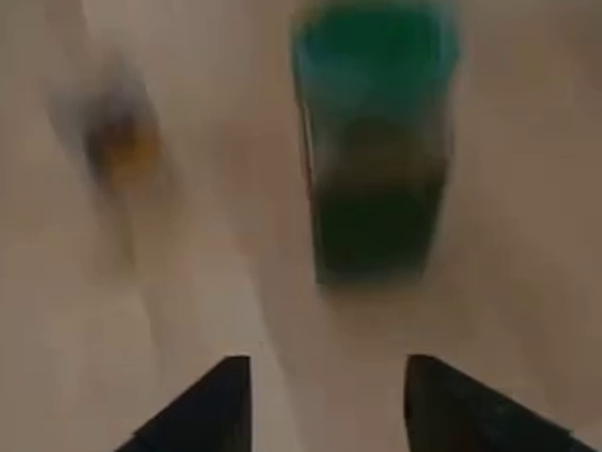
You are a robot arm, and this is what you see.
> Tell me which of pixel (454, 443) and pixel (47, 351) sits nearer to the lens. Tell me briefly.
Going with pixel (454, 443).
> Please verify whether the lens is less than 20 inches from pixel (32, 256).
yes
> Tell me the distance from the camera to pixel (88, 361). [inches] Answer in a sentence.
It's about 9.4 inches away.
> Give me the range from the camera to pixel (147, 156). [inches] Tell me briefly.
About 10.6 inches from the camera.
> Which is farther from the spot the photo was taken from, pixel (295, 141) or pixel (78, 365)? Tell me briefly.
Pixel (295, 141), by depth.
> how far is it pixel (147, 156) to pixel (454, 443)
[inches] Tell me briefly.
Estimated: 8.4 inches.
